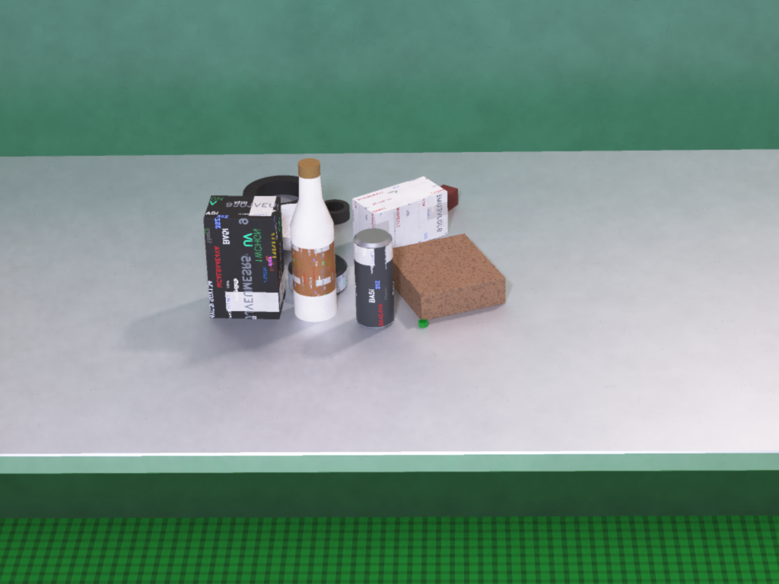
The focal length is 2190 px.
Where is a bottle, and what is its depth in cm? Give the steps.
Position in the image: (313, 249)
Edge pixels: (308, 158), (315, 321)
Size in the image = sqrt((315 - 308)^2 + (321 - 158)^2) = 163 px
Physical size: about 23.6 cm
Distance from the camera = focal length * physical size / size in the image = 2190 * 23.6 / 163 = 317.1 cm
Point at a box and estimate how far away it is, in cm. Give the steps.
Position in the image: (446, 277)
Edge pixels: (394, 287), (494, 266)
Size in the image = sqrt((494 - 394)^2 + (287 - 266)^2) = 102 px
Physical size: about 14.4 cm
Distance from the camera = focal length * physical size / size in the image = 2190 * 14.4 / 102 = 309.2 cm
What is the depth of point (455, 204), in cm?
334.8
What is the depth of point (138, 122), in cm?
368.5
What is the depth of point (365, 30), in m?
3.593
